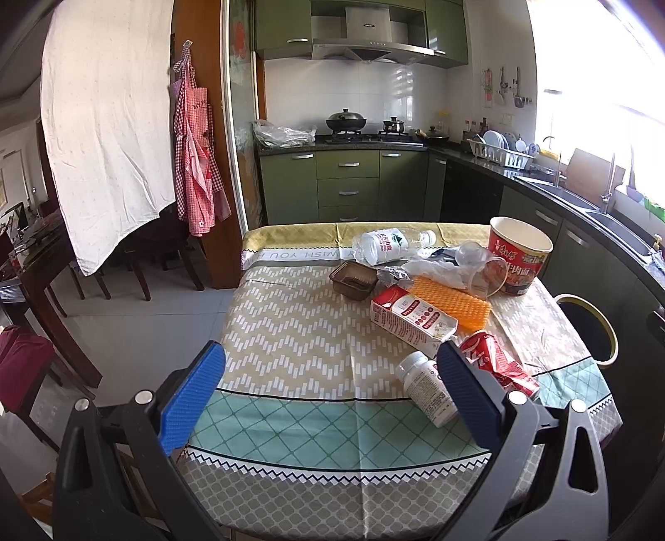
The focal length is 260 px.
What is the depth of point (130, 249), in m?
1.32
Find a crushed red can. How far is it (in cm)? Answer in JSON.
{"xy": [495, 362], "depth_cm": 21.5}
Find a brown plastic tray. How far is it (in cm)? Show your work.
Position in the image: (353, 281)
Opposite edges: (331, 272), (374, 288)
Size in pixels = sqrt((374 - 331)^2 + (288 - 272)^2) = 46 px
True size: about 7.4 cm
Distance from the camera = focal length * true size / size in pixels = 260 * 7.4 / 46 = 41.8 cm
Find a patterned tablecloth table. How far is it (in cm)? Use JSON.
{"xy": [291, 354], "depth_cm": 31.6}
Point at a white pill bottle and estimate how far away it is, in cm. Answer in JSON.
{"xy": [424, 387], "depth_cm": 22.5}
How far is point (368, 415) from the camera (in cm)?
24.0
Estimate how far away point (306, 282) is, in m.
0.45
